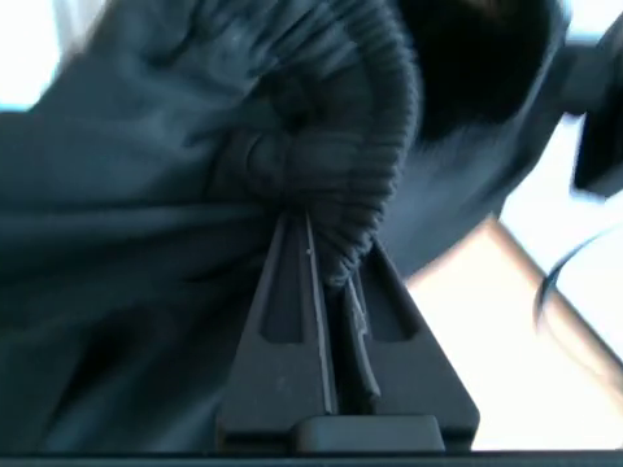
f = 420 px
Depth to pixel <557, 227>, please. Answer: roughly 152.1 centimetres
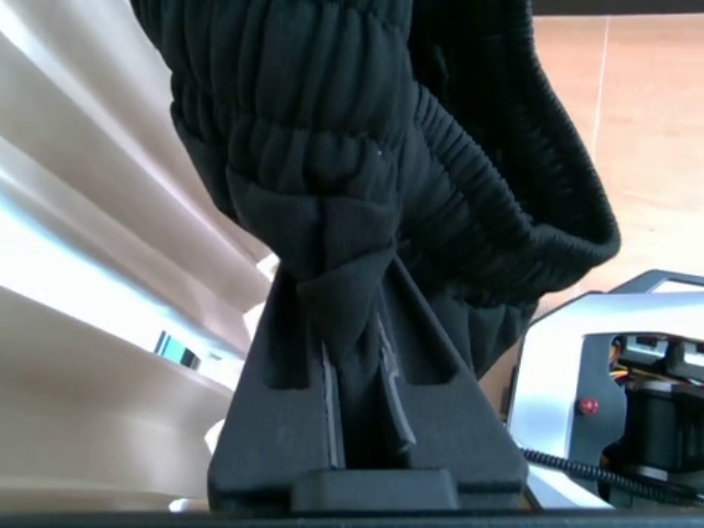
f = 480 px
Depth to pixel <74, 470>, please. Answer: roughly 77.9 centimetres
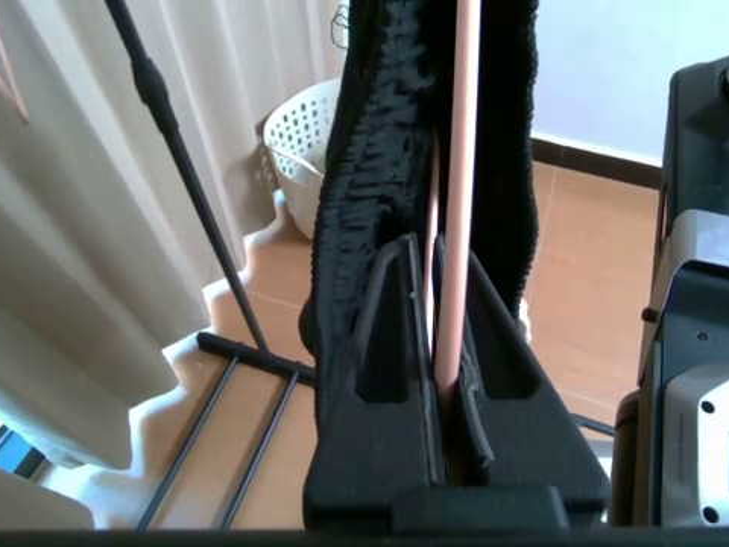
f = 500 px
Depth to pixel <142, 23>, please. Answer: roughly 84.1 centimetres
